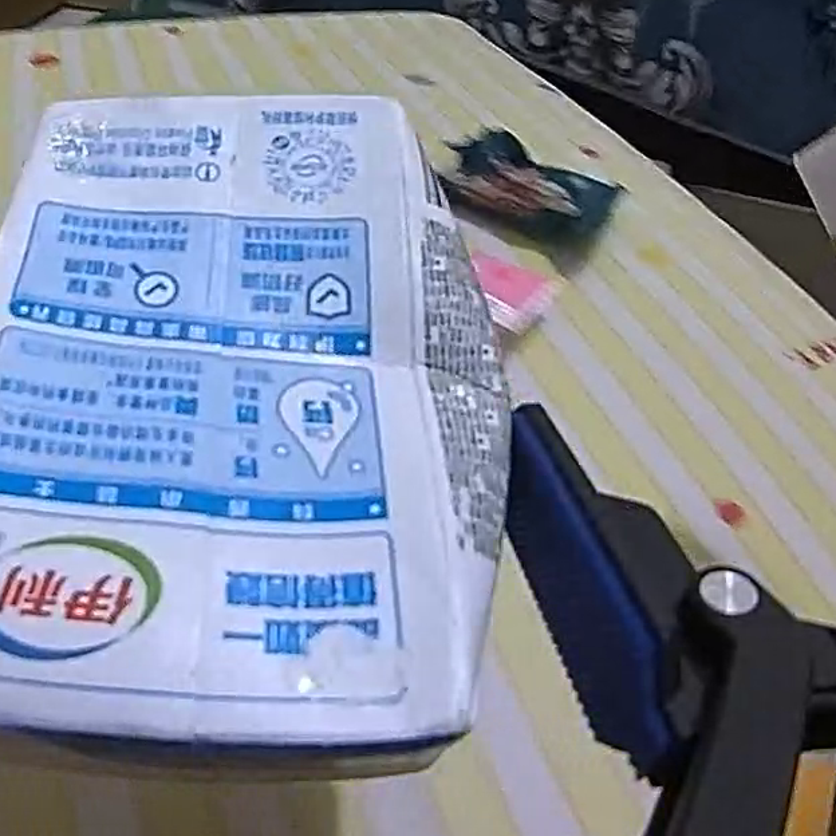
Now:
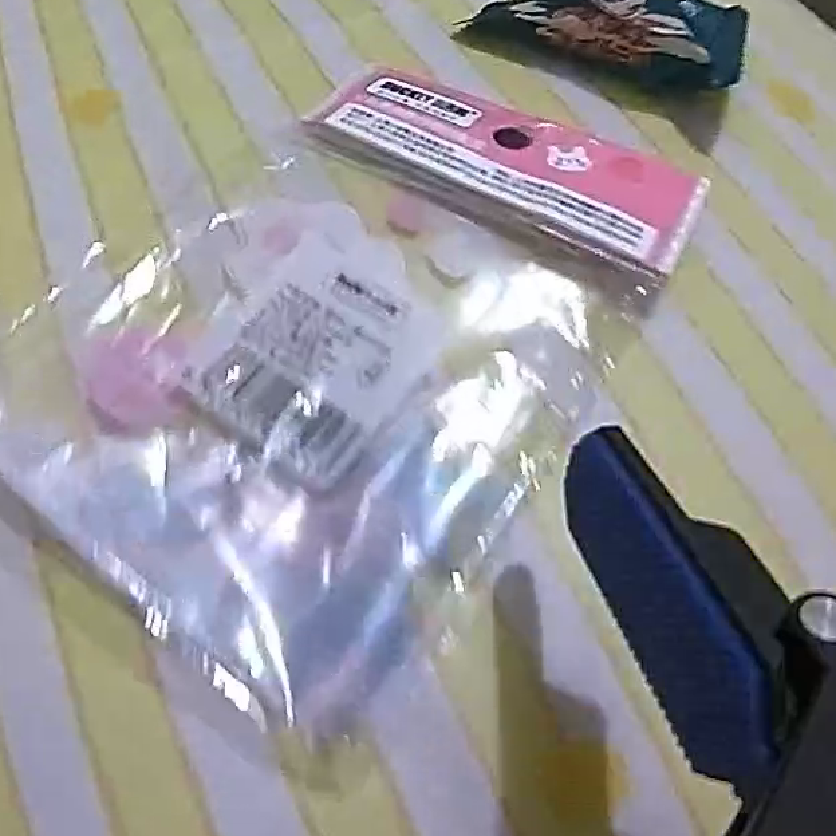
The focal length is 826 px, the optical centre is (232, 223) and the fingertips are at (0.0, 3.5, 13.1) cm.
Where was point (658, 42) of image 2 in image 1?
[543, 201]
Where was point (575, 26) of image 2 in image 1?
[485, 187]
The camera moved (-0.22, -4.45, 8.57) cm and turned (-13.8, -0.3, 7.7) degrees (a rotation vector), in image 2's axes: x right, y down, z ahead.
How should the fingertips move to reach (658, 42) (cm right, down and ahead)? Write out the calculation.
Same point in image 1: (543, 201)
Lens distortion: too large to triangulate
Depth by eye: about 19.0 cm
Right of the camera: about 11.0 cm
Down from the camera: about -4.7 cm
Offset = (right, down, depth) - fingertips = (11.0, -4.7, 19.0) - (0.0, 3.5, 13.1) = (11.0, -8.2, 5.9) cm
Between the fingers? no
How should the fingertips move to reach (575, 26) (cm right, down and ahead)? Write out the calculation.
Same point in image 1: (485, 187)
Lens distortion: too large to triangulate
Depth by eye: about 20.2 cm
Right of the camera: about 9.1 cm
Down from the camera: about -5.3 cm
Offset = (right, down, depth) - fingertips = (9.1, -5.3, 20.2) - (0.0, 3.5, 13.1) = (9.1, -8.8, 7.1) cm
Between the fingers? no
